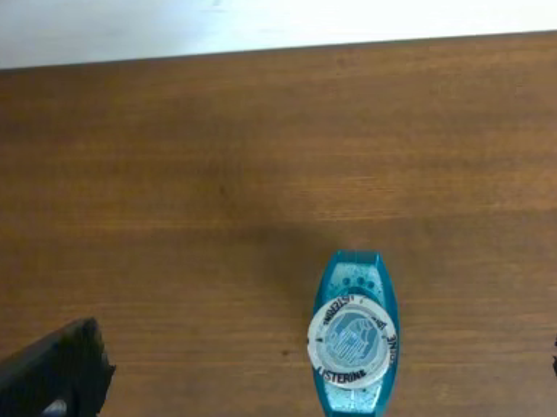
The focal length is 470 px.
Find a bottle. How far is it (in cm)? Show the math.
Pixel: (354, 332)
Endpoints: (308, 338), (399, 338)
Apparent span = 399 − 308 = 91 px
Real span ≈ 3.3 cm
Depth = focal length × real span / apparent span = 470 × 3.3 / 91 = 17.0 cm
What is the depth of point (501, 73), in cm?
38.1
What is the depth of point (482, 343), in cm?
32.3
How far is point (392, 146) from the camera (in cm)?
36.9
